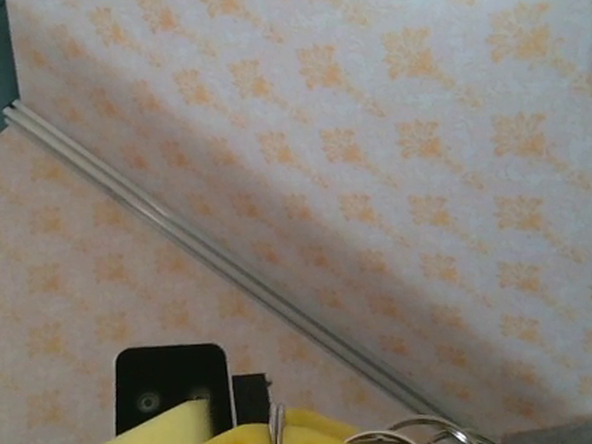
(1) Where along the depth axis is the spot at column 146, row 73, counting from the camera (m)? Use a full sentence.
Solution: The spot at column 146, row 73 is at a depth of 0.684 meters.
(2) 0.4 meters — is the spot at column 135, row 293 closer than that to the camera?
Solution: No
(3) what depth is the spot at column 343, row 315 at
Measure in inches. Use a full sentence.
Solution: Seen from the camera, the spot at column 343, row 315 lies at a depth of 33.6 inches.
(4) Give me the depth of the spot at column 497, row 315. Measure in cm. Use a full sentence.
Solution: The camera sees the spot at column 497, row 315 at a depth of 67.2 centimeters.
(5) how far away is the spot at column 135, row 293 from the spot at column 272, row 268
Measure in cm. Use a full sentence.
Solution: The Euclidean distance from the spot at column 272, row 268 to the spot at column 135, row 293 measures 21.5 centimeters.
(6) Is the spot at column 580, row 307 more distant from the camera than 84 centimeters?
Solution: No
